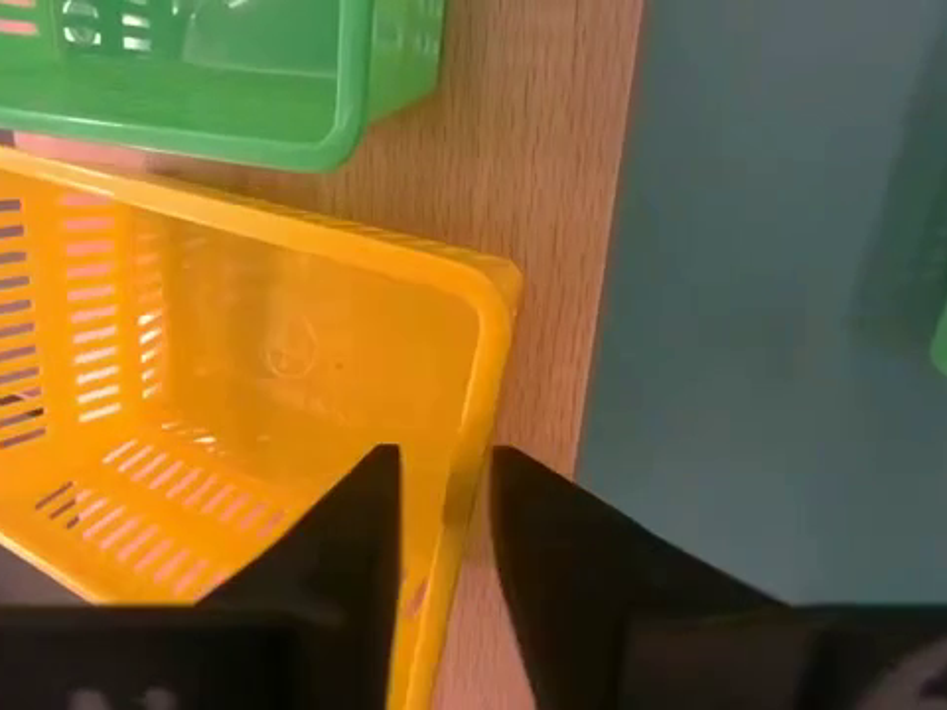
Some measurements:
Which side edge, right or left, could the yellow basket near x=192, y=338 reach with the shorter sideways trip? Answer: Left
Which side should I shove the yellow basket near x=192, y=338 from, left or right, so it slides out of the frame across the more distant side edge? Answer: Left
